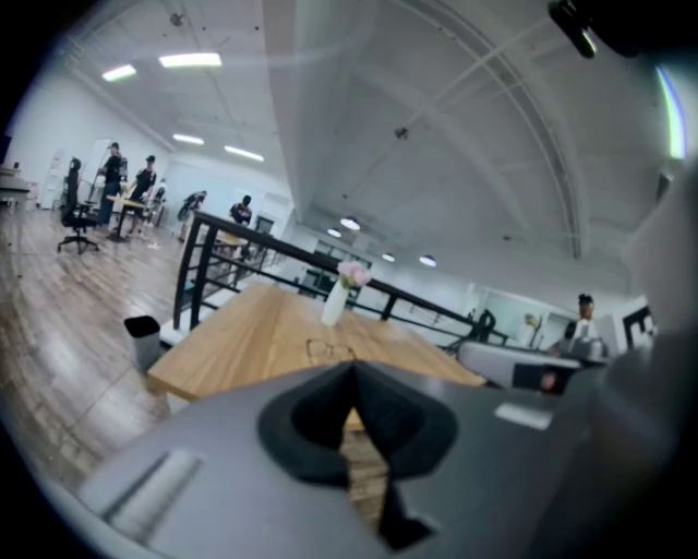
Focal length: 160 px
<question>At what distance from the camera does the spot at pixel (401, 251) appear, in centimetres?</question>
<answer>680.5 cm</answer>
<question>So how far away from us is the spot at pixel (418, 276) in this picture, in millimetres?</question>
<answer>6870 mm</answer>
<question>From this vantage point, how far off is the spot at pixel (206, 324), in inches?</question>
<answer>13.1 in</answer>
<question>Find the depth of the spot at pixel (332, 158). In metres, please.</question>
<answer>3.317 m</answer>
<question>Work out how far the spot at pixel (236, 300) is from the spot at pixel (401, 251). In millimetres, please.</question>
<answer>6914 mm</answer>
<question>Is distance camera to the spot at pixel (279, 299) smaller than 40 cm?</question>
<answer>no</answer>
